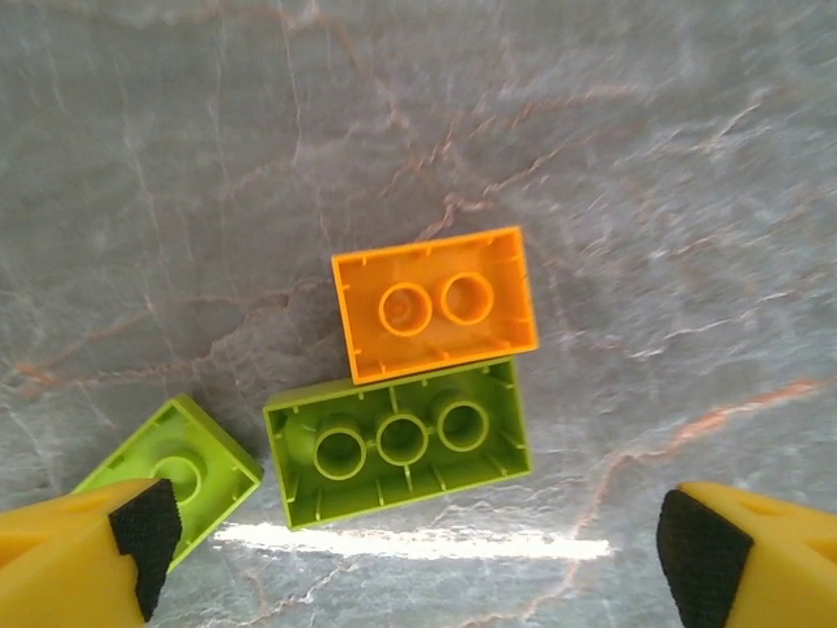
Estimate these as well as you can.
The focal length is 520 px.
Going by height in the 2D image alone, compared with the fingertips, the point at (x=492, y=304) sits higher.
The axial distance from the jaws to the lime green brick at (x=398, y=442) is 3.7 cm.
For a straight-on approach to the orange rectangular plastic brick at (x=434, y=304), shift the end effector 0.4 cm to the right and 1.7 cm up.
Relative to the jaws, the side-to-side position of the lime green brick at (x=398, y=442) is 0.5 cm to the left.
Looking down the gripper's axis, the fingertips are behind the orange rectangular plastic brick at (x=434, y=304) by 5.1 cm.
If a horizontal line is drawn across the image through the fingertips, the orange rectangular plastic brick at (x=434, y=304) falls above it.
